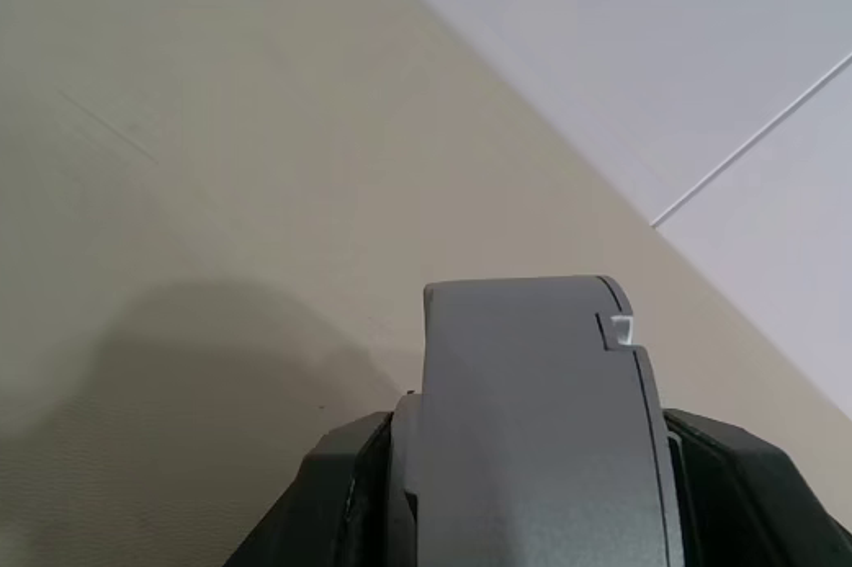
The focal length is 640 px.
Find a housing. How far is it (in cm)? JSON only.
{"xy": [540, 517], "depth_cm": 6.9}
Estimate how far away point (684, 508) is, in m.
0.08
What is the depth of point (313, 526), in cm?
6.6
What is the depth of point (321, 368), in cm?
14.4
